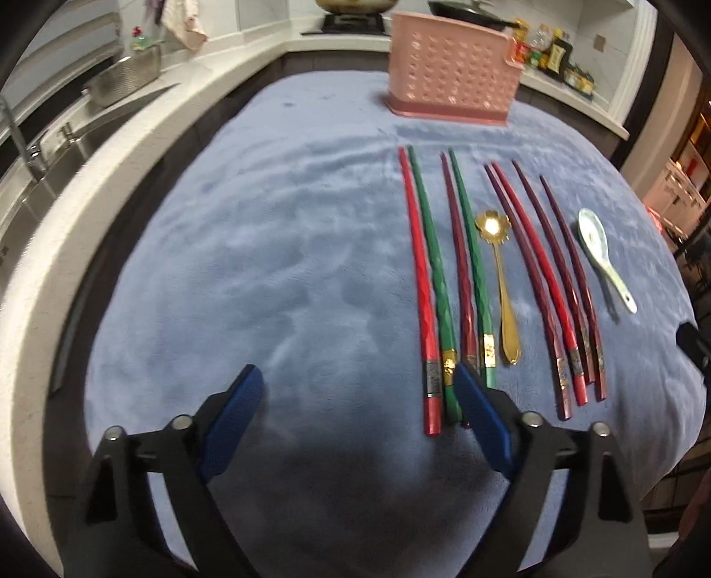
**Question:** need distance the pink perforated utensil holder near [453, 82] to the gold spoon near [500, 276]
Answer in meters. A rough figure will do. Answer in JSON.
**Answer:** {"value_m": 0.27}

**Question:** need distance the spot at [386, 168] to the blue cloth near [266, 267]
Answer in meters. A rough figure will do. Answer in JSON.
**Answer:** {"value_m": 0.14}

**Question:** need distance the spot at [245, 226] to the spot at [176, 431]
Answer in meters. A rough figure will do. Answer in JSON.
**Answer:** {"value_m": 0.15}

